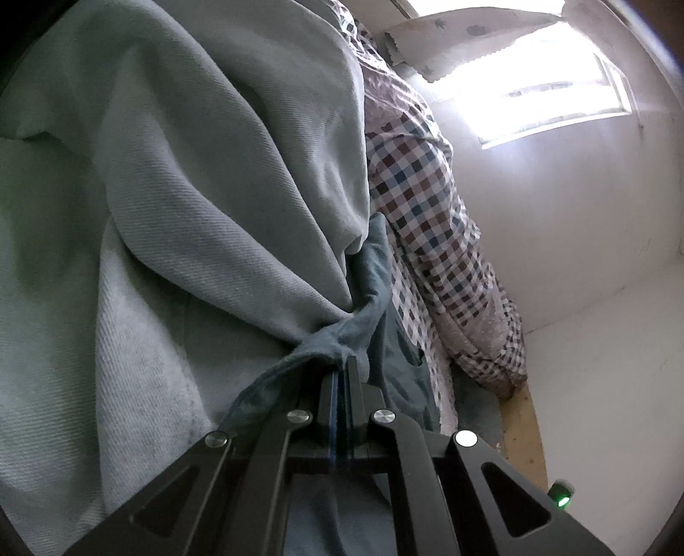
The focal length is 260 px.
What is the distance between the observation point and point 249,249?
9.2cm

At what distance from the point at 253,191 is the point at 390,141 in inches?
19.97

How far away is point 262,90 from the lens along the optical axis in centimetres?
8.0

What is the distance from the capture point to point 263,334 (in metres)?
0.11

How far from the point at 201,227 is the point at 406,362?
0.38 metres

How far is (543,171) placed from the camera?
82.5cm

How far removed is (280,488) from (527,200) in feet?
4.45

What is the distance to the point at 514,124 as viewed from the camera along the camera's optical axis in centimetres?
81.9

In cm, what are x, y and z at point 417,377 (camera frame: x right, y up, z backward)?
(14.4, -14.4, -44.2)

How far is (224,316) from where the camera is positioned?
0.323ft

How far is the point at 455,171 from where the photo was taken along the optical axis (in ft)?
3.12

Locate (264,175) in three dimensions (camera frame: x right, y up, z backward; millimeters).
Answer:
(-28, 46, -91)

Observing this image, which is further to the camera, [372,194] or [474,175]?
[474,175]

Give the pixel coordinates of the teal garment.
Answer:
[368,295]

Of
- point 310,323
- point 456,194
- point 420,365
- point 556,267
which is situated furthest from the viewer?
point 556,267

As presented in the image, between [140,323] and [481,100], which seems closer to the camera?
[140,323]

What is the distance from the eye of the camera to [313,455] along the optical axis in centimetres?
6.5

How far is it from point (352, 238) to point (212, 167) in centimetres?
9.7
